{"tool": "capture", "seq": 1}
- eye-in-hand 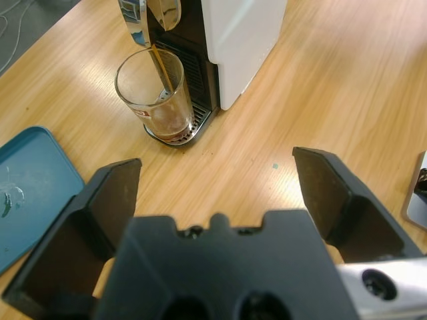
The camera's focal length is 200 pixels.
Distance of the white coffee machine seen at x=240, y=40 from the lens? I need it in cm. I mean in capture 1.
The camera is 21.7 cm from the white coffee machine seen at x=240, y=40.

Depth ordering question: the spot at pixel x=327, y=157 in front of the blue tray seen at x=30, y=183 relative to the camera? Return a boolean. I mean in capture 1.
true

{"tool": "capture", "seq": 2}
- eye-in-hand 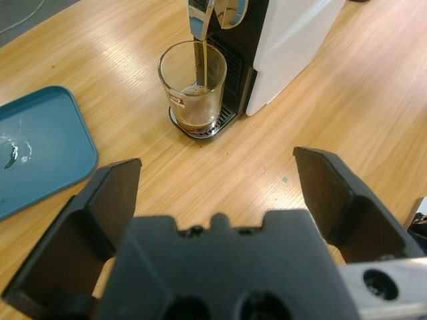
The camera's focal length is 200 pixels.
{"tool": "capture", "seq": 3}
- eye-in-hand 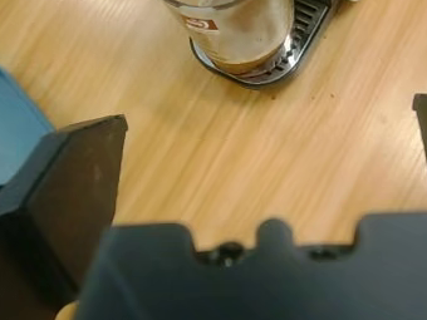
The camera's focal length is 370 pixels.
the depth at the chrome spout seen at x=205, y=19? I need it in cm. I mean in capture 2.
Close to 16.5 cm.

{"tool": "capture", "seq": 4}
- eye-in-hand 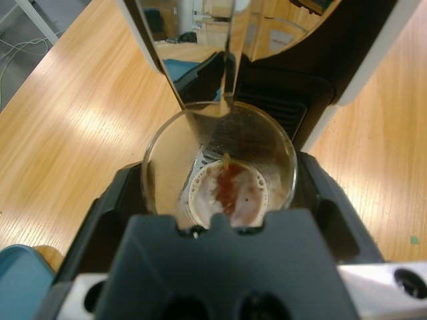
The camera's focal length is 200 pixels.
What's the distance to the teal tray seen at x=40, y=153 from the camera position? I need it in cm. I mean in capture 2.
28.0 cm, roughly.

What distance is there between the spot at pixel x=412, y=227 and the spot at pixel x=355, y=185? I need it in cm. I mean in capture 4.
It's about 5.5 cm.

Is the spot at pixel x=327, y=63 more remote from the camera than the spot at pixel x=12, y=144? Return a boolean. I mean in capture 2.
true

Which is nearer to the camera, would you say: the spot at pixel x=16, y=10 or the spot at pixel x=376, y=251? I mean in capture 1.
the spot at pixel x=376, y=251

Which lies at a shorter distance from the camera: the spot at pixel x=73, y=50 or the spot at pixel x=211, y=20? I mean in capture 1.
The spot at pixel x=211, y=20, I think.

